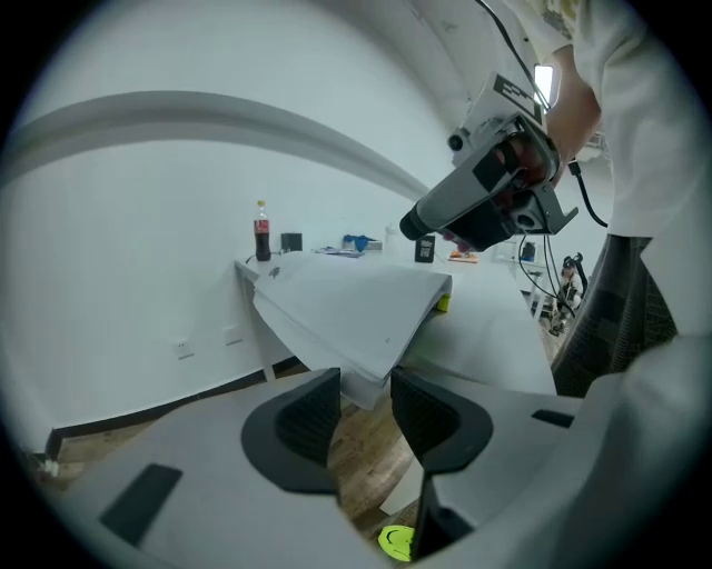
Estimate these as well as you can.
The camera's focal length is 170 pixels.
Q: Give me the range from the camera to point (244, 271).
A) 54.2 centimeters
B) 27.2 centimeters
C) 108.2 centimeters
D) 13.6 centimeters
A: A
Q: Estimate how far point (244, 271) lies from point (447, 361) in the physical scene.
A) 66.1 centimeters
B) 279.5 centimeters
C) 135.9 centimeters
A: A
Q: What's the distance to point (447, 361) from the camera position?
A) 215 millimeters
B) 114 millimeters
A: B
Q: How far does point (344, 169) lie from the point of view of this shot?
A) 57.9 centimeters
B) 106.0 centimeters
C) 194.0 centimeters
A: B
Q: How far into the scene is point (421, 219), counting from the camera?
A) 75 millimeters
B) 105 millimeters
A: B
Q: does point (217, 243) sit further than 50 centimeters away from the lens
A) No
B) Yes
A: B
